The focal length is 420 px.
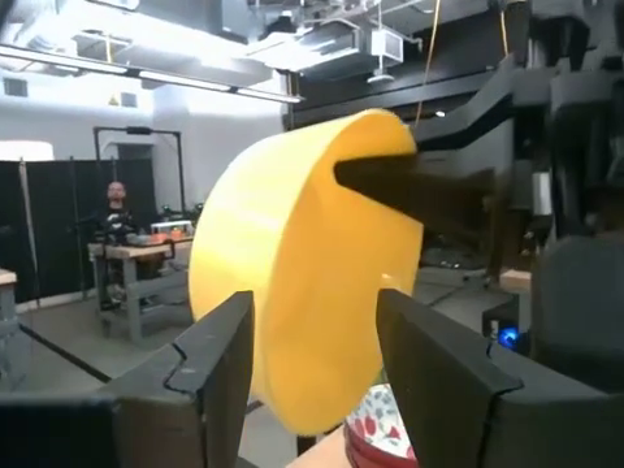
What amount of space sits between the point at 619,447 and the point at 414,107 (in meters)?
4.67

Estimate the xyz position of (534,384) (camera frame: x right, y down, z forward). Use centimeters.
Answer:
(3.2, 2.2, 6.3)

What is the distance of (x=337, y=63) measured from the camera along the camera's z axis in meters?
4.52

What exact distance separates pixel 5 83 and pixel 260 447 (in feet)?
14.77

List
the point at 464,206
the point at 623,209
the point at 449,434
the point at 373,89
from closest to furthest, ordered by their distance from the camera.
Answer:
1. the point at 449,434
2. the point at 623,209
3. the point at 464,206
4. the point at 373,89

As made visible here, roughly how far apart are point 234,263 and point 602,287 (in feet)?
0.32

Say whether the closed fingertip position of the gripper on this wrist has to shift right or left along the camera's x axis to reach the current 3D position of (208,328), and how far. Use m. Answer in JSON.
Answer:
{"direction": "left", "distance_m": 0.022}

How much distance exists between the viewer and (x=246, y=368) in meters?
0.09

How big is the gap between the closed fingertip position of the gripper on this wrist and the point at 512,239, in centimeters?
7.9

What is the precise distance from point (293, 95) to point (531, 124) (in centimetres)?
534.5

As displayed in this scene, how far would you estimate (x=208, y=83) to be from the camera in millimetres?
4611

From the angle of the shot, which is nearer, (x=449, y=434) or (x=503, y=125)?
(x=449, y=434)

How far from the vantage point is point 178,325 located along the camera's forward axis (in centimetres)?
369.4

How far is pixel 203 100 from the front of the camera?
4.95 meters

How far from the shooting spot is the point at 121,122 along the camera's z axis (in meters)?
4.69

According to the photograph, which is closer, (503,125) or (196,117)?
(503,125)

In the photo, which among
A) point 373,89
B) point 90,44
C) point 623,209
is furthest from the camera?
point 373,89

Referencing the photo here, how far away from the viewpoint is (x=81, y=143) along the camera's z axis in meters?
4.53

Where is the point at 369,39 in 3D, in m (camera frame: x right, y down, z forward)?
(0.533, -1.819, 3.993)

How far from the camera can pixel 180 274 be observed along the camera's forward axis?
3.60 metres

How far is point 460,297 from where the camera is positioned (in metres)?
4.19

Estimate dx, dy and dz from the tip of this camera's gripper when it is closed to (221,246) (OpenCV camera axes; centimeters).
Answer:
(-3.1, -1.6, 2.5)

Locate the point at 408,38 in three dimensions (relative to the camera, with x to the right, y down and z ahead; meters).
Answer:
(0.979, -1.996, 4.379)

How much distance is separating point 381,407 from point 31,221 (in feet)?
16.59

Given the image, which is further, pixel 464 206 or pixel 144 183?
pixel 144 183

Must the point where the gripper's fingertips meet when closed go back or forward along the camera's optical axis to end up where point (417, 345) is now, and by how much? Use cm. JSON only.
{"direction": "back", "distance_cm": 2.6}

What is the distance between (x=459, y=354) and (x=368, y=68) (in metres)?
4.91
